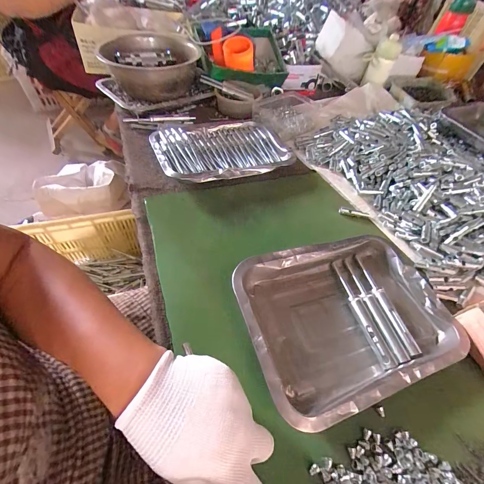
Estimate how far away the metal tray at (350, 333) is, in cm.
31.3
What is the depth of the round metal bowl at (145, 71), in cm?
63.0
